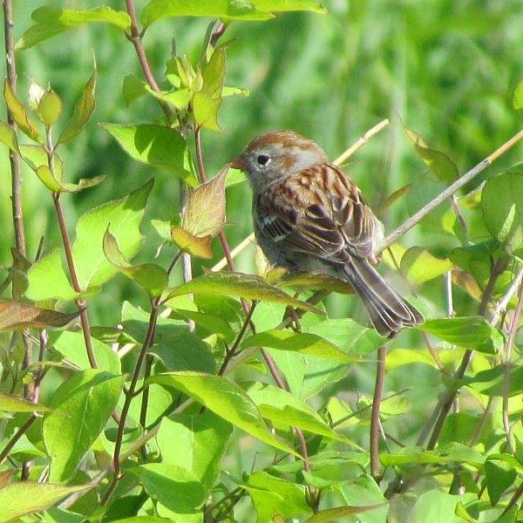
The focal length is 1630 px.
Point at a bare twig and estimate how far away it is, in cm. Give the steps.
Location: (377, 413)
Endpoints: (374, 478), (383, 343)
Size in the image = √((383 − 374)² + (478 − 343)²) = 135 px
True size ≈ 6.4 cm
Distance from the camera = focal length × true size / size in the image = 1630 × 6.4 / 135 = 77.3 cm
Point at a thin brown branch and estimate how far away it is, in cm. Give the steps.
Location: (75, 280)
Endpoints: (54, 193), (94, 367)
Size in the image = √((94 − 54)² + (367 − 193)²) = 179 px
True size ≈ 8.2 cm
Distance from the camera = focal length × true size / size in the image = 1630 × 8.2 / 179 = 74.7 cm
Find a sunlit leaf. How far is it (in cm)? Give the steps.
Location: (241, 289)
Endpoints: (176, 288), (322, 312)
Size in the image = √((322 − 176)² + (312 − 288)²) = 148 px
True size ≈ 6.1 cm
Distance from the camera = focal length × true size / size in the image = 1630 × 6.1 / 148 = 67.2 cm
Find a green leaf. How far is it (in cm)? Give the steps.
Location: (222, 402)
Endpoints: (152, 376), (297, 454)
Size in the image = √((297 − 152)² + (454 − 376)²) = 165 px
True size ≈ 6.8 cm
Distance from the camera = focal length × true size / size in the image = 1630 × 6.8 / 165 = 67.2 cm
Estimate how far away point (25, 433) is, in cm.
81.4
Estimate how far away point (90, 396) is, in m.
0.702
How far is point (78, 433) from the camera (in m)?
0.701
